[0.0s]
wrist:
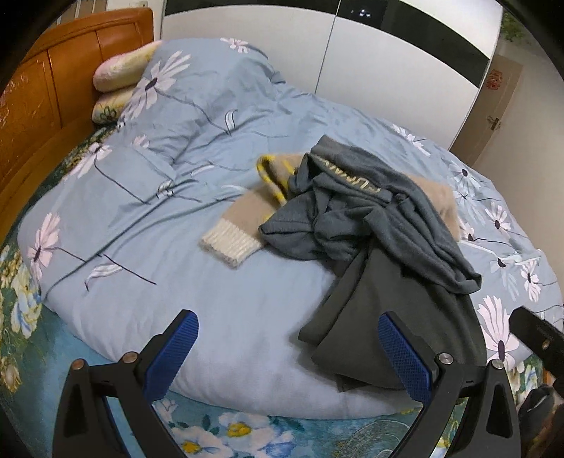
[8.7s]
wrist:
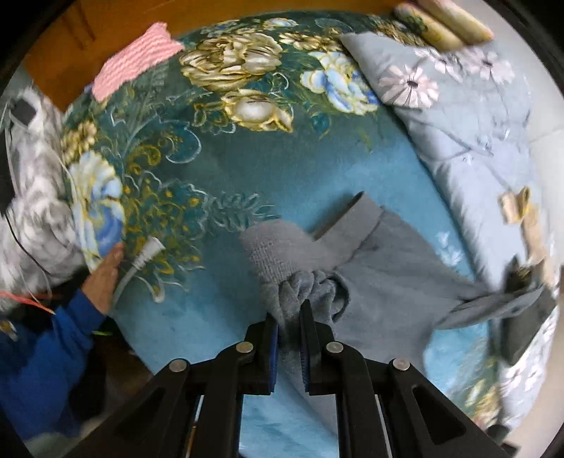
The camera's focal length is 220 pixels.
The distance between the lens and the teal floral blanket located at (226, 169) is 264 millimeters.
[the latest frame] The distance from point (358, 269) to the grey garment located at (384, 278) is 41 millimeters.
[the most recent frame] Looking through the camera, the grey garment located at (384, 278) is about 248 millimeters away.
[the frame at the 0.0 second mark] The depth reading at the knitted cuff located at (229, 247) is 283 millimeters.
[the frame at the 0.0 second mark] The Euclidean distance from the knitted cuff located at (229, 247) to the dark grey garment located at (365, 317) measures 190 millimeters.
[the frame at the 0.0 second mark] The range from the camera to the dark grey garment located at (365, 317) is 208 millimeters.
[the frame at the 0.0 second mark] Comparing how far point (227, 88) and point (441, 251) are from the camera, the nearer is point (441, 251).
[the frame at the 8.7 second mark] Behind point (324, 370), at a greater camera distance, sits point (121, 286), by 160 millimeters.
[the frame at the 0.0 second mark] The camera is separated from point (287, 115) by 590 millimeters.
